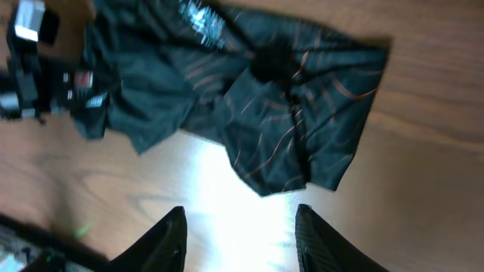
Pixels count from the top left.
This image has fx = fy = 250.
Is the gripper to the left of the black fabric located at x=269, y=91 in the image?
Answer: Yep.
Is the black fabric located at x=269, y=91 beyond where the jaws end up after a 3 inches advance along their pointing direction?
Answer: Yep.
